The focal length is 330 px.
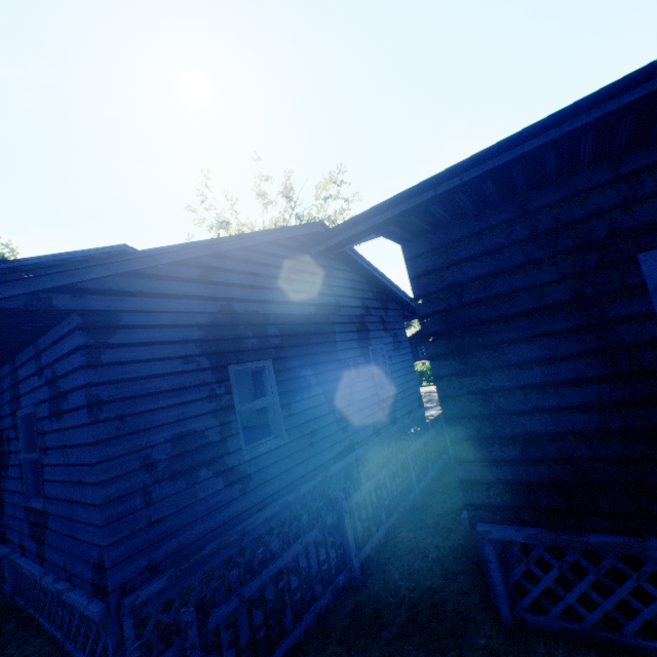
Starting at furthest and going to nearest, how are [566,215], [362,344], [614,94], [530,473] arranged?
[362,344], [530,473], [566,215], [614,94]

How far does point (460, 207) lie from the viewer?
136 inches

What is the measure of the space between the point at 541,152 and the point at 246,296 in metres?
5.12

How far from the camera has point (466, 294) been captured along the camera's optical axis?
3.78 m

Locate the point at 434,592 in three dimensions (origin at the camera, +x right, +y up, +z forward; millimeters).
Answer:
(1400, -3483, 4328)

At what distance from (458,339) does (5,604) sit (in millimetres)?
9810

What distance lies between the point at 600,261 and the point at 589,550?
406 cm

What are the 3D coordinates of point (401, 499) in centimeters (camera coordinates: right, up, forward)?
(145, -338, 649)

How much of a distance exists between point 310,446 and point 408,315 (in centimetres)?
759

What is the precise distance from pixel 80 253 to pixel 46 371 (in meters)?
10.4

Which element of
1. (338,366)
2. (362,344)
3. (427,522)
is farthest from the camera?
(362,344)

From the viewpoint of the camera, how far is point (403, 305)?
12305mm

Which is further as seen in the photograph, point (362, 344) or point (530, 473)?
point (362, 344)

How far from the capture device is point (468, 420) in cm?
380

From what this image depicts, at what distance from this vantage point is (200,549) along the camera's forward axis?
4.55 m

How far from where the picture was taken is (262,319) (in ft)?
21.5

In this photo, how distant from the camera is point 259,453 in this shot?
5715 millimetres

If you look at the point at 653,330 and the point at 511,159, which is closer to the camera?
the point at 511,159

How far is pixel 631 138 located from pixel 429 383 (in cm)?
2749

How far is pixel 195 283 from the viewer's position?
5.54m

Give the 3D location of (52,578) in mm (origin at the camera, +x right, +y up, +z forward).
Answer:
(-3900, -3537, 4648)

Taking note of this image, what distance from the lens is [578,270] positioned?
10.4 feet
